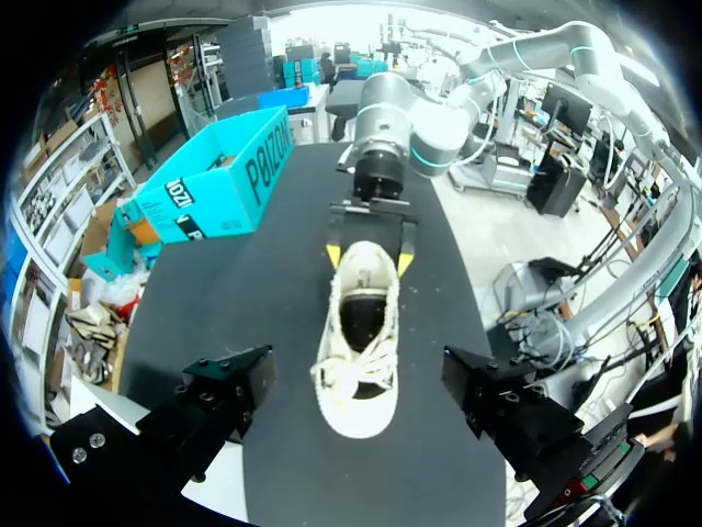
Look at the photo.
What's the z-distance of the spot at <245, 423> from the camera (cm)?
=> 7 centimetres.
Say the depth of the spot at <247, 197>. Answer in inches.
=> 15 inches.
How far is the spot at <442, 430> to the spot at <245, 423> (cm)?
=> 27 centimetres.
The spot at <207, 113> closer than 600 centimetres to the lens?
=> Yes.
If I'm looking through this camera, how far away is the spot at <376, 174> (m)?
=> 0.27 metres.
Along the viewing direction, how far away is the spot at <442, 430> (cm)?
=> 23 centimetres.
